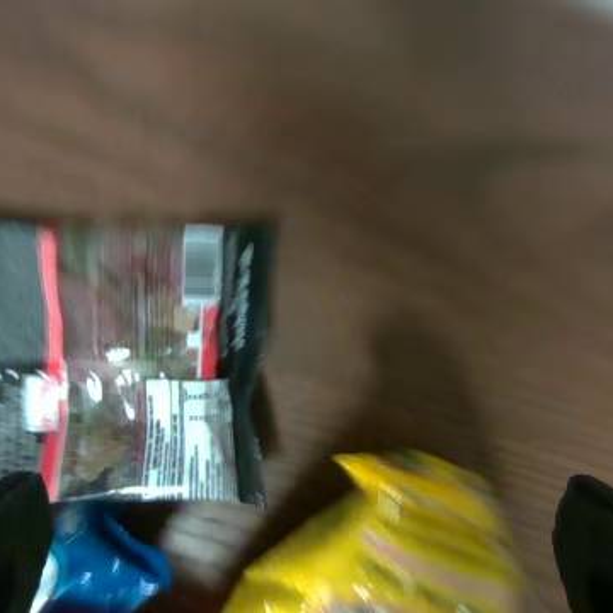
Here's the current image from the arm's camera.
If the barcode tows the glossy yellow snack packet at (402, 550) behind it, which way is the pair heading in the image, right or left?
left
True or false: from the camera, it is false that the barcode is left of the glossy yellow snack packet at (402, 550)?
false
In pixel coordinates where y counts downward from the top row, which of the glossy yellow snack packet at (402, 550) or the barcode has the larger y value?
the glossy yellow snack packet
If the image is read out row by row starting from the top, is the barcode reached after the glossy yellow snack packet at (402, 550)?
no
